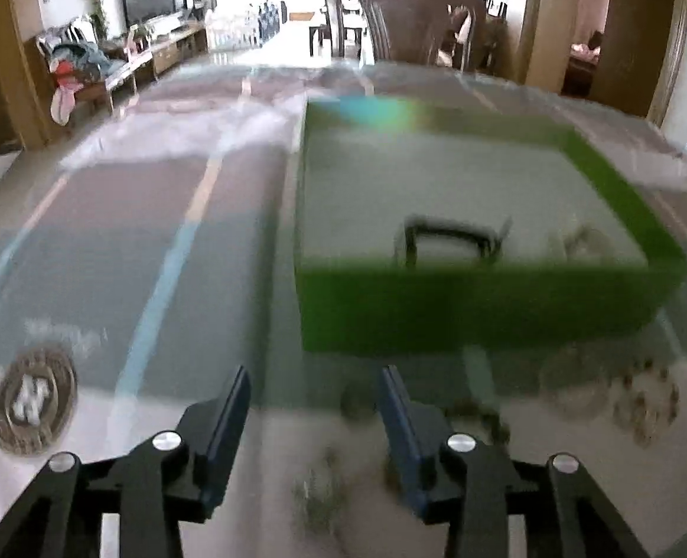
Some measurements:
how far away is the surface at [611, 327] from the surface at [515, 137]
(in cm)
20.7 cm.
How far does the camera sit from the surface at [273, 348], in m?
0.206 m.
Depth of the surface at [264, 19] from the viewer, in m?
3.745 m.
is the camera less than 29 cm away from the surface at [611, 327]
Yes.
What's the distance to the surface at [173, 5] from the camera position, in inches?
133.2 in.
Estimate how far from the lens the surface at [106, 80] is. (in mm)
2038 mm.
